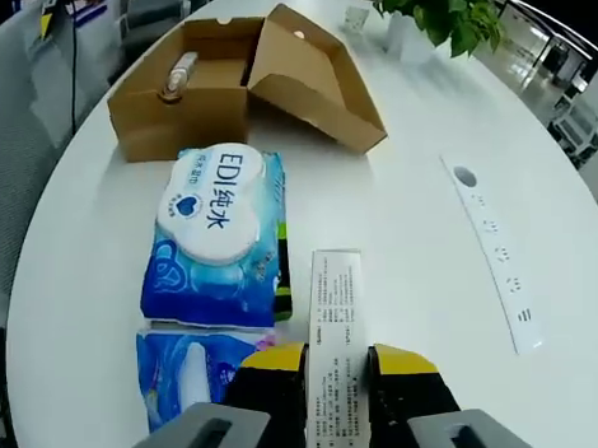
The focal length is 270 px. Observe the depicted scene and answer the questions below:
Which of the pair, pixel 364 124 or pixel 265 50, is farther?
pixel 265 50

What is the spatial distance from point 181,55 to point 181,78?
0.089 m

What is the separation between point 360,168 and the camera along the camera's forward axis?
1.010 ft

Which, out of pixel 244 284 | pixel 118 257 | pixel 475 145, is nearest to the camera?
pixel 244 284

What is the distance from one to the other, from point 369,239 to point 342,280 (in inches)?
5.08

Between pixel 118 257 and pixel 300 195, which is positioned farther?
pixel 300 195

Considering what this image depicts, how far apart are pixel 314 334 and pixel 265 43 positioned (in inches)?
13.70

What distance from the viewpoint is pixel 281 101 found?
229 millimetres

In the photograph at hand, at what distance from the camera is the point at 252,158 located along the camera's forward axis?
0.693ft

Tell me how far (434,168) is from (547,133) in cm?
70.0

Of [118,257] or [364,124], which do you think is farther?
[364,124]

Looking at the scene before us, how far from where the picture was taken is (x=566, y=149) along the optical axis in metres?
1.710

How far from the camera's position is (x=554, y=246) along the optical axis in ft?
0.930

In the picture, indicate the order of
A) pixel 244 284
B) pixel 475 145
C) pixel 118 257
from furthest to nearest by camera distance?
pixel 475 145
pixel 118 257
pixel 244 284

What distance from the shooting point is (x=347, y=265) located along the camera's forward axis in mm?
142

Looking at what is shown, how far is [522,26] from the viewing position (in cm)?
305.1

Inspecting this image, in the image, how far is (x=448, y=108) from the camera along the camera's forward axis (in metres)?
0.446

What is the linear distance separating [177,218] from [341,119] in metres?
0.181

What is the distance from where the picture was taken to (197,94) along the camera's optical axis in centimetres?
21.9

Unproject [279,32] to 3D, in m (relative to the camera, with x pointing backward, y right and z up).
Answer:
(-0.362, -0.045, 0.314)

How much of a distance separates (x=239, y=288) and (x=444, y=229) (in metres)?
0.233

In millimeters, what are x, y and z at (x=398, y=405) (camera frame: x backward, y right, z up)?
(-62, 27, -54)

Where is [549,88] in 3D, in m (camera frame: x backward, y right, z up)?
(-3.161, 5.005, 2.866)
